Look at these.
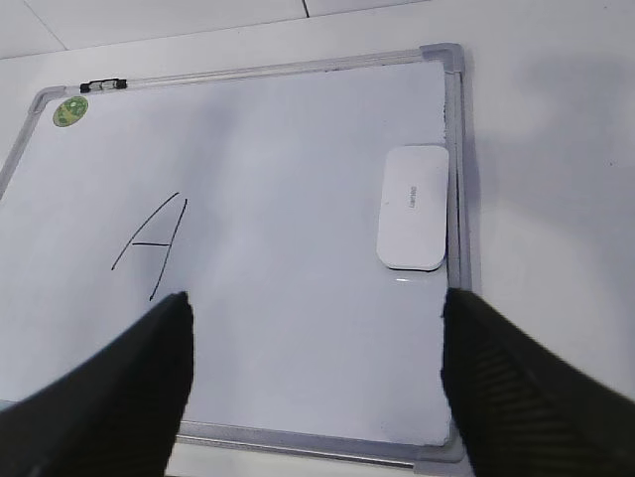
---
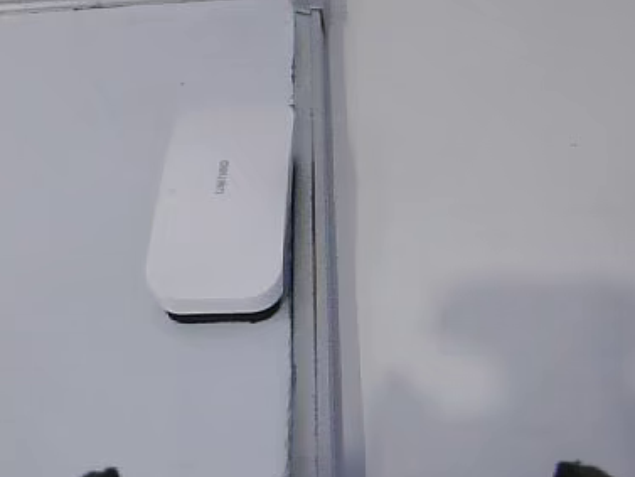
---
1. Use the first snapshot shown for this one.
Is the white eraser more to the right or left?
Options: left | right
right
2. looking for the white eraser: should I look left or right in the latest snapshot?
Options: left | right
left
